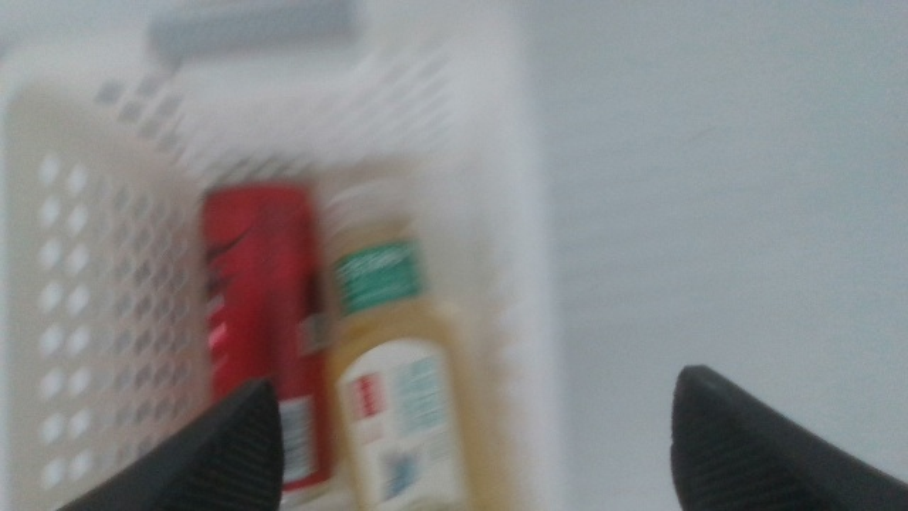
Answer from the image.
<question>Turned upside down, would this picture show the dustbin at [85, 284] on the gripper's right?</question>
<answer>yes</answer>
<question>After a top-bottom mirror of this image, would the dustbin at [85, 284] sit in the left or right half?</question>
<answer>left</answer>
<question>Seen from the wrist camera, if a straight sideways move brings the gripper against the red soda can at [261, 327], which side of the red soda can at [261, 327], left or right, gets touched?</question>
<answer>right</answer>
